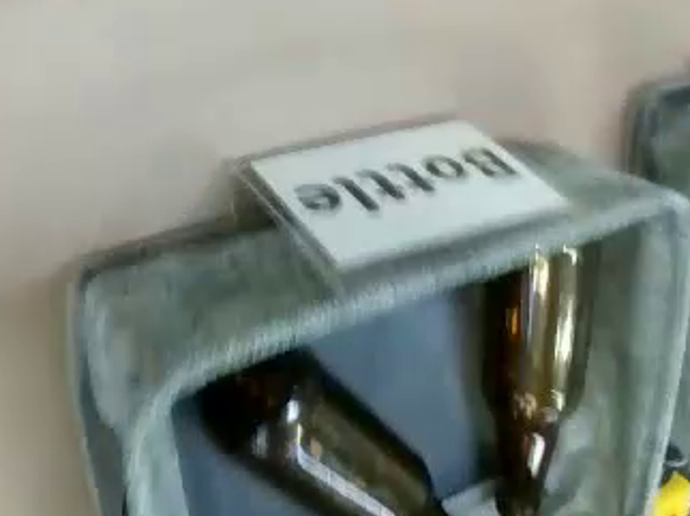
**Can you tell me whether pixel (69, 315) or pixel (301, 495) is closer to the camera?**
pixel (69, 315)

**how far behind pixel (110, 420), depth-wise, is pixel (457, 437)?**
~6.7 in

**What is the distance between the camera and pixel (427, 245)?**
~10.8 in

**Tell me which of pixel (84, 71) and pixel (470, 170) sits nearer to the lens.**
pixel (84, 71)

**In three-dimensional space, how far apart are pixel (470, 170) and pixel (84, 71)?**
~6.2 in

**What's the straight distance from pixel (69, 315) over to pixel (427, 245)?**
~5.3 in

